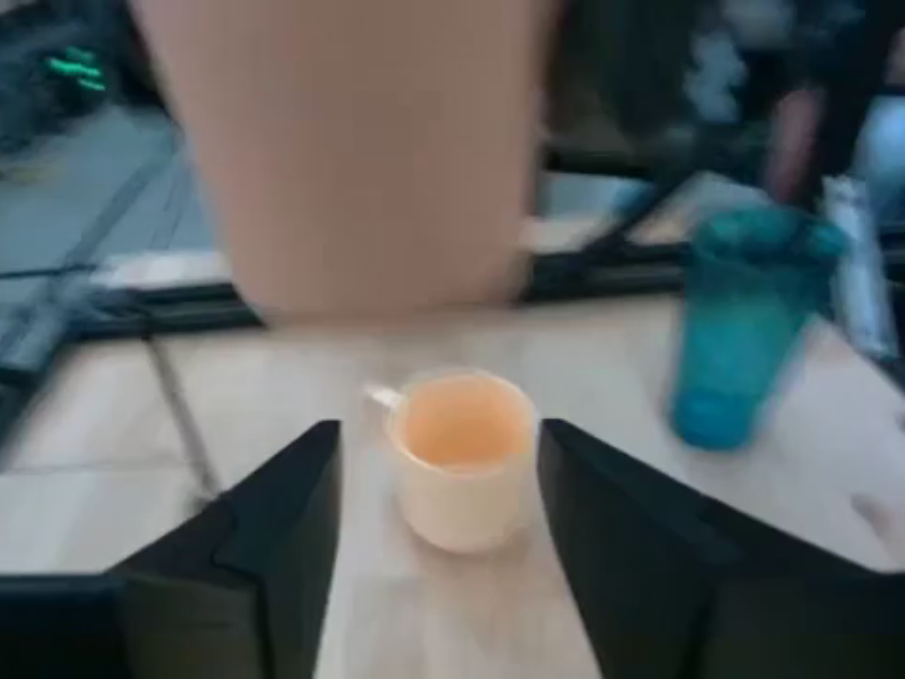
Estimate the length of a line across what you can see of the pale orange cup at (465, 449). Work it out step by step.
Actual size ~ 11.3 cm
Edges: (446, 371), (490, 547)
Size in the image = sqrt((490 - 446)**2 + (547 - 371)**2) = 181 px
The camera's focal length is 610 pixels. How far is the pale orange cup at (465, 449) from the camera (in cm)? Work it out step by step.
Distance = focal length * actual size / size in the image = 610 * 11.3 / 181 = 38.1 cm
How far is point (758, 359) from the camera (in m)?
0.381
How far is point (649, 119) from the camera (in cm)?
13.9
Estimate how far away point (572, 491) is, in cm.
9.1
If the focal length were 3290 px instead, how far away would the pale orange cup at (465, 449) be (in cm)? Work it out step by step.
Distance = focal length * actual size / size in the image = 3290 * 11.3 / 181 = 205.4 cm
